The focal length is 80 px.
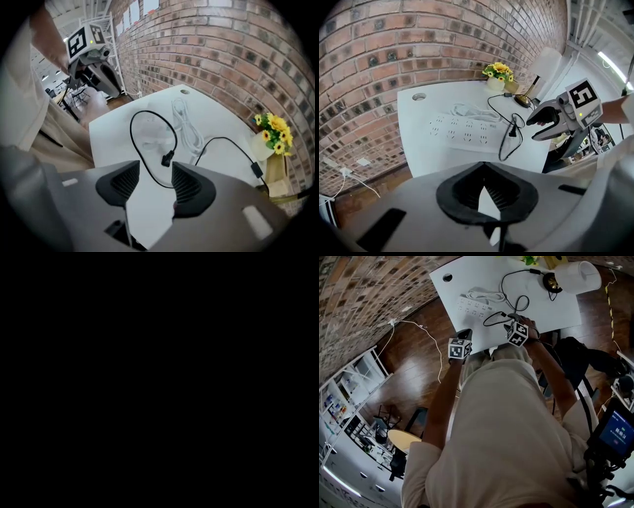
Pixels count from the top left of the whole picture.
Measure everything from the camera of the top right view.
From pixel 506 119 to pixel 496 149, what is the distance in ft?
0.575

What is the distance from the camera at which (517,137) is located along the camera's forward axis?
297 mm

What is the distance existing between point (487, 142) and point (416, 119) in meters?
0.227

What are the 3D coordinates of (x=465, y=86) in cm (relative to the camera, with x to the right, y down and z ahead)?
(-6.8, -22.9, 45.1)

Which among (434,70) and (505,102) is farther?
(505,102)

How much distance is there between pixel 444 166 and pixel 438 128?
102 millimetres

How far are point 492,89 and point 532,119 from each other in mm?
387

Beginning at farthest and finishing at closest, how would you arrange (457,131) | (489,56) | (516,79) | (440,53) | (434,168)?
(516,79)
(489,56)
(440,53)
(457,131)
(434,168)

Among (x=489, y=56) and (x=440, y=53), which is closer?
(x=440, y=53)

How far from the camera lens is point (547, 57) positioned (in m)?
0.267

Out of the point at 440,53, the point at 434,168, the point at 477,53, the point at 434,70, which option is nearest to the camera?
the point at 434,168

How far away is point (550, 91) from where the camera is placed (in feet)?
7.683

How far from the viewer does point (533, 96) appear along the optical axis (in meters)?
2.598

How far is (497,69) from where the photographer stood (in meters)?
0.434

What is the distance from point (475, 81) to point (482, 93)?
161 millimetres

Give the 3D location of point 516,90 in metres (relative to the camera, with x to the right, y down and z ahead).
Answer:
(0.287, -0.264, 0.540)

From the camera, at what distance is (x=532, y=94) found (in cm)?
229.3

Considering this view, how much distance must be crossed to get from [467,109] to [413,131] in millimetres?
177

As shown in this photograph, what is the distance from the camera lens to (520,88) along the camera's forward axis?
0.552 metres

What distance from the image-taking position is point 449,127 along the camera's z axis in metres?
0.225

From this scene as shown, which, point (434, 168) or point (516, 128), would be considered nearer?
point (434, 168)

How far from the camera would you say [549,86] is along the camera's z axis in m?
2.423

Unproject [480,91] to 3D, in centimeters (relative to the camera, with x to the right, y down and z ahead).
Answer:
(1.9, -19.5, 45.1)
